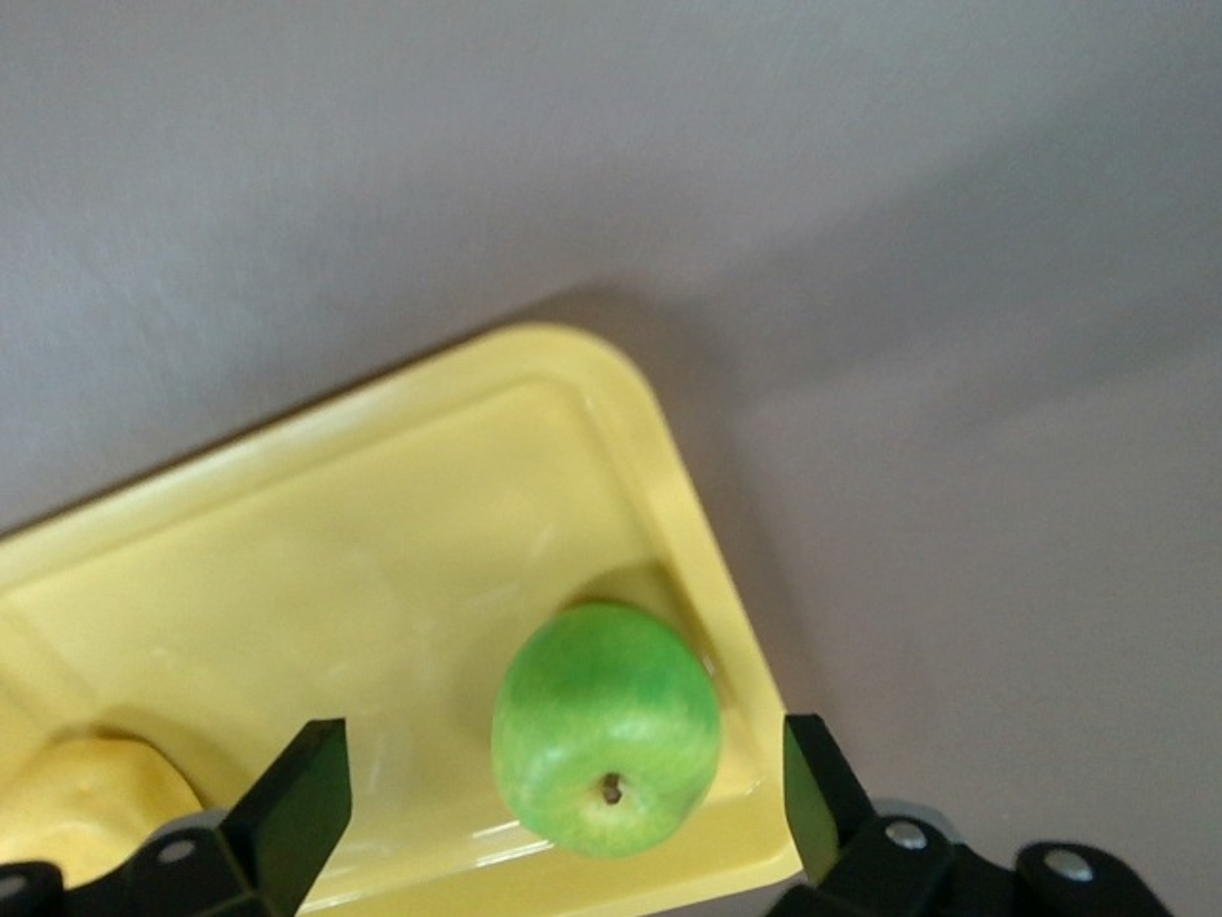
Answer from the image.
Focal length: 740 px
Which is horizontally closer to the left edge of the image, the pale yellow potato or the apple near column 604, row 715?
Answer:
The pale yellow potato.
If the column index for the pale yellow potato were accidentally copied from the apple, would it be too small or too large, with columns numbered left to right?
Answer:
Too large.
